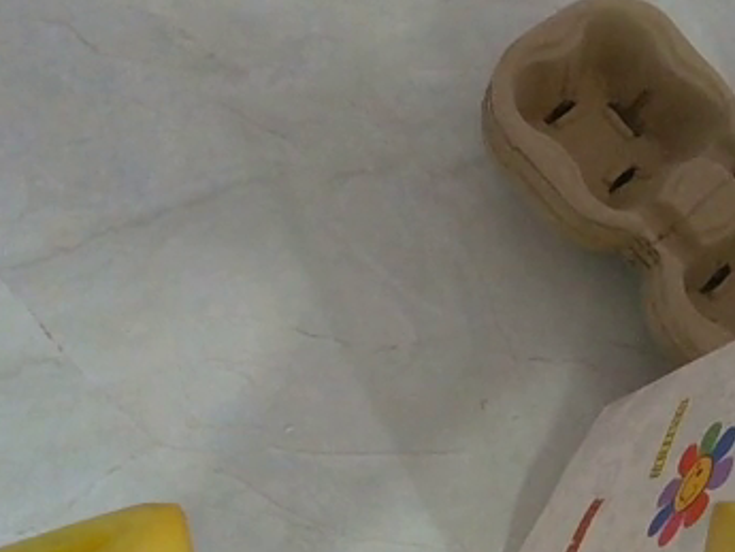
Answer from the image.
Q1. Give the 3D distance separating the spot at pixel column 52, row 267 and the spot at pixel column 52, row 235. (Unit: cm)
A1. About 1.6 cm

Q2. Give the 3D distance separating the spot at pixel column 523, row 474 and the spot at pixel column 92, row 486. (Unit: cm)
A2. About 18.8 cm

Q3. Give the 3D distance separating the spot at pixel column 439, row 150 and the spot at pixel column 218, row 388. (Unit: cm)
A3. About 16.1 cm

